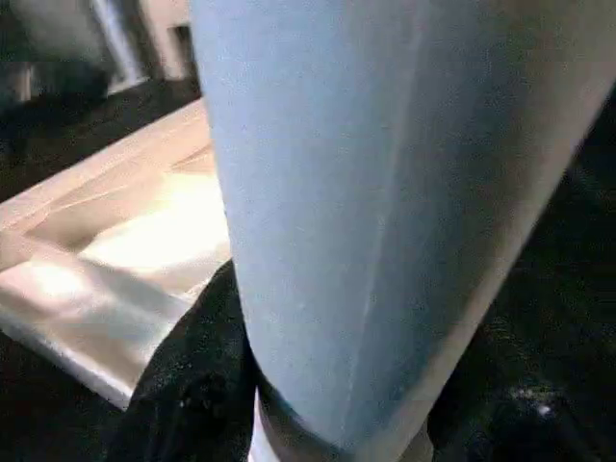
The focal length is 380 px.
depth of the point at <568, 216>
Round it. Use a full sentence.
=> The camera is separated from the point at <568, 216> by 11in.
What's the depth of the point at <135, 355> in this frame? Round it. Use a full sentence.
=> The z-distance from the camera to the point at <135, 355> is 9in.
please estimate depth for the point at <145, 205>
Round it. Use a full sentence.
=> From where the picture was taken, the point at <145, 205> is about 14in away.
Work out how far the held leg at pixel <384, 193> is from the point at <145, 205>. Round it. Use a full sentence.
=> In the real scene, the held leg at pixel <384, 193> and the point at <145, 205> are separated by 14in, point to point.
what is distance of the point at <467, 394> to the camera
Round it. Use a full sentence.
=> From where the picture was taken, the point at <467, 394> is about 3in away.
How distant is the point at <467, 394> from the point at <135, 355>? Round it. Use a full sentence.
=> The estimated distance from the point at <467, 394> to the point at <135, 355> is 8in.
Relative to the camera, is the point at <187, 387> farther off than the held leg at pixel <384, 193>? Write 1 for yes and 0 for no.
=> 1
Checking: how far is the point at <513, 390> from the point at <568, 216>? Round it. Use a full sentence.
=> distance from the point at <513, 390> to the point at <568, 216> is roughly 10in
